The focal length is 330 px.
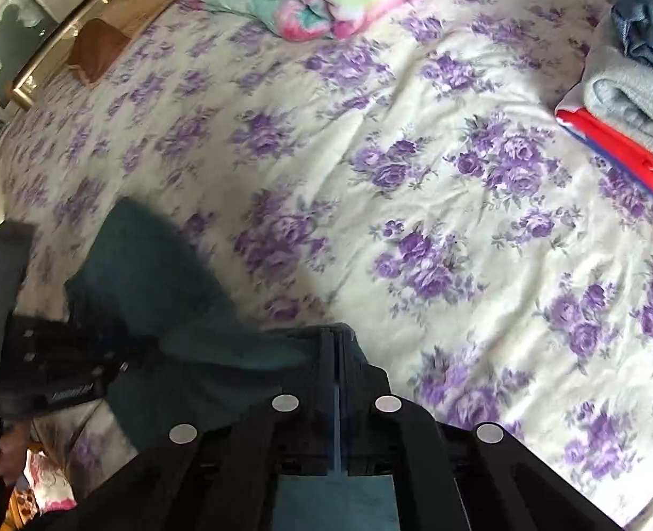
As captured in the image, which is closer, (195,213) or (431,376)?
(431,376)

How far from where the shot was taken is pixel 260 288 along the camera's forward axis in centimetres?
19.8

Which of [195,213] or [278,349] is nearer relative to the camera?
[278,349]

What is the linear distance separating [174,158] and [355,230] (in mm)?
182

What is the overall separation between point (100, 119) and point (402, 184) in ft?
1.376

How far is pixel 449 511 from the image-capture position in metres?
0.046

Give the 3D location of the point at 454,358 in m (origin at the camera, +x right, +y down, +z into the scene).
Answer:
(0.069, 0.050, 0.162)

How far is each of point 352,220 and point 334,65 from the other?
14.7 cm

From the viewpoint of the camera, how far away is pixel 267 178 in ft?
0.736

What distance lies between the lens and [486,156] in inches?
7.41

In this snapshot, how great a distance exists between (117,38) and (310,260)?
576 mm

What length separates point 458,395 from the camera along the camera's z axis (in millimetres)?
154

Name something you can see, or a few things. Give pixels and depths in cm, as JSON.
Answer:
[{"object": "pants", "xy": [162, 276], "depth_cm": 20.7}]

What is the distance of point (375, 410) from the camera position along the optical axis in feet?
0.265

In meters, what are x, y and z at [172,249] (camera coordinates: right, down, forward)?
(-0.108, -0.010, 0.211)

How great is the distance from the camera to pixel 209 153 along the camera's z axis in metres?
0.249

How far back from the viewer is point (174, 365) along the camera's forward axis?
0.611 feet

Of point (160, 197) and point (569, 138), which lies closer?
point (569, 138)
